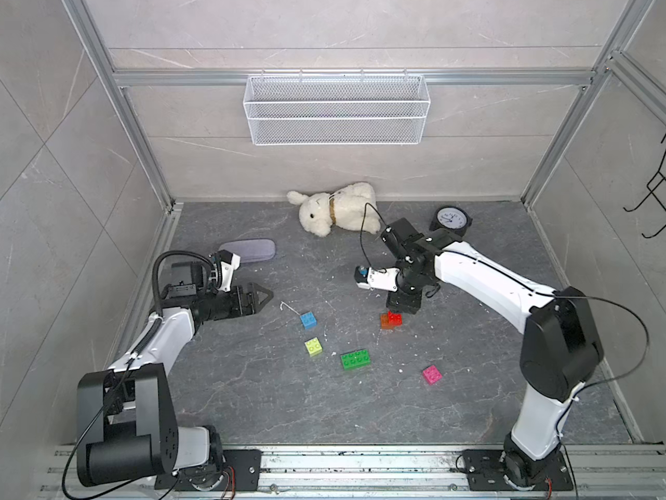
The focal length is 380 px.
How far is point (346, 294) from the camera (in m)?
1.01
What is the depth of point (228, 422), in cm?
81.3
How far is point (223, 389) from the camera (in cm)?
85.8
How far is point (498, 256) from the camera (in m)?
1.09
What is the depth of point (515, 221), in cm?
118.7
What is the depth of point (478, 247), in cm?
110.9
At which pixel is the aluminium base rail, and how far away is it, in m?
(654, 470), 0.766 m
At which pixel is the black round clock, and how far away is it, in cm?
(451, 223), 113.4 cm
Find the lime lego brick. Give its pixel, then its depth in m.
(314, 346), 0.901 m
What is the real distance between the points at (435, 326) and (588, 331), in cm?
47.3
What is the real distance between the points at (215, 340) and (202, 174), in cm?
53.0
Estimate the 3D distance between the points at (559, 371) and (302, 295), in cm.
64.6
